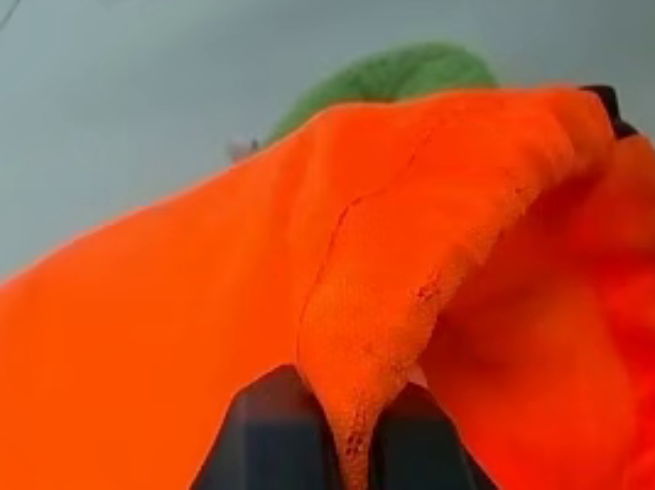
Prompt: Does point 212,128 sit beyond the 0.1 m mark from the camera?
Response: yes

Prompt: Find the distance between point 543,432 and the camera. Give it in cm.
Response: 11.8 cm

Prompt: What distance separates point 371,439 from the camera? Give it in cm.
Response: 7.6 cm

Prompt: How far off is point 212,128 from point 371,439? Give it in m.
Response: 0.199 m

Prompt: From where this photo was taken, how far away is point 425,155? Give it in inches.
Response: 4.3 in

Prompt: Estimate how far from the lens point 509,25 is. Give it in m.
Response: 0.242 m

